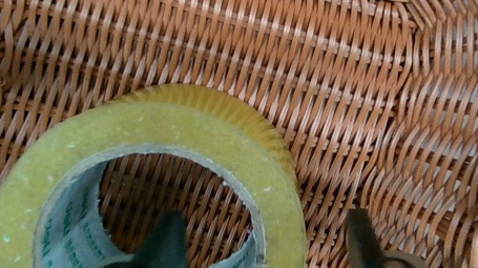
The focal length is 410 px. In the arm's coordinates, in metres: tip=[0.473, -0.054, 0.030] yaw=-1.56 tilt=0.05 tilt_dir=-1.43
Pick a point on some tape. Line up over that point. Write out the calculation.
Tape: pixel (268, 182)
Spot straight below the gripper: (265, 227)
Offset right in the picture ≈ 0.002 m
Offset up in the picture ≈ 0.029 m
Picture right, in the arm's axes = (cos(yaw), sin(yaw)) = (cos(-1.56), sin(-1.56)) = (0.011, -1.000)
Picture up, in the arm's axes = (-sin(yaw), cos(yaw)) = (1.000, 0.011)
Move = offset right × picture right + offset up × picture up = 0.002 × (0.011, -1.000) + 0.029 × (1.000, 0.011) = (0.029, -0.002) m
Goal = tip + move = (0.473, -0.054) + (0.029, -0.002) = (0.502, -0.056) m
Length of the move = √(0.029² + (-0.002)²) = 0.029 m
Lined up before moving (within 0.02 m)? 0.029 ≥ 0.02, so no
